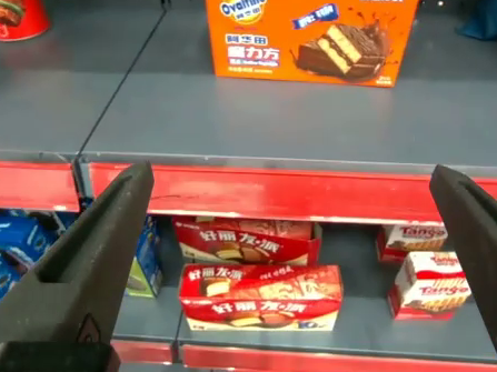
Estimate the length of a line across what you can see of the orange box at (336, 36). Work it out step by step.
Physical size ≈ 17.2 cm
Endpoints: (210, 36), (408, 36)
Apparent size = 408 - 210 = 198 px
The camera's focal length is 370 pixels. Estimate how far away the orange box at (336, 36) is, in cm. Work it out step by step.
Depth = focal length × physical size / apparent size = 370 × 17.2 / 198 = 32.1 cm
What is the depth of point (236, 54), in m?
0.340
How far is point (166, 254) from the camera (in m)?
0.674
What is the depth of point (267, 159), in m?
0.277
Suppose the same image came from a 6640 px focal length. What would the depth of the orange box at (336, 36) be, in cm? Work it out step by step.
Depth = focal length × physical size / apparent size = 6640 × 17.2 / 198 = 576.8 cm
